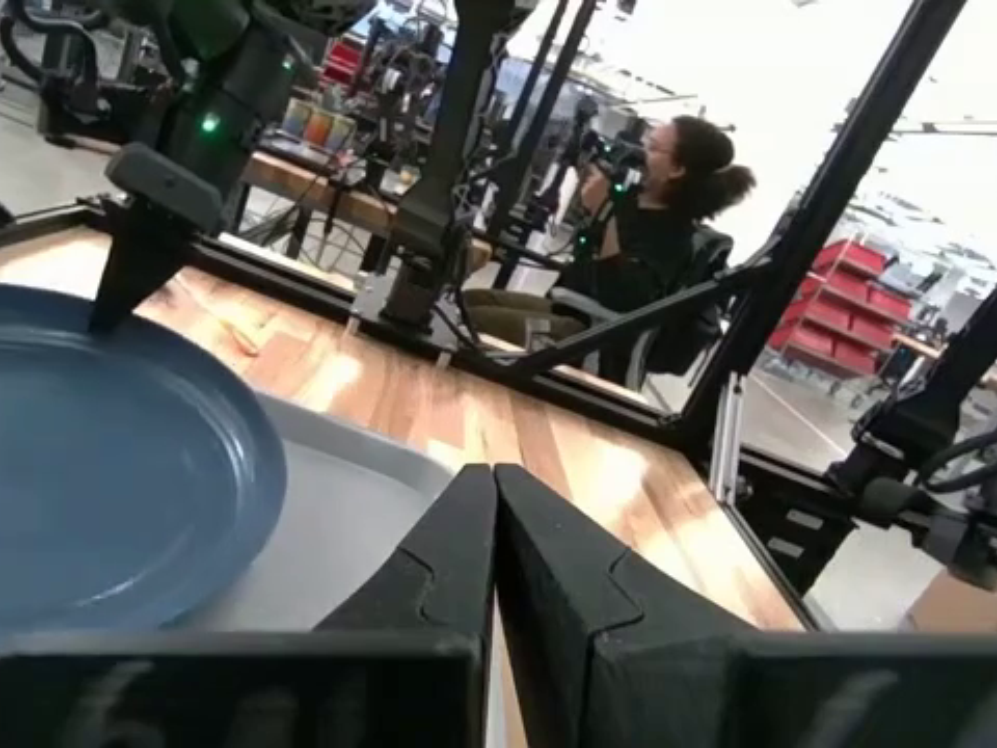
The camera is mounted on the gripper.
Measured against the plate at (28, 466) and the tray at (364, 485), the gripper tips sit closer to the plate.
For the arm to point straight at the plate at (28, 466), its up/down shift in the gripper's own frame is 0.099 m down.
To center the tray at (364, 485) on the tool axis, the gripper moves 0.061 m left and 0.171 m down.
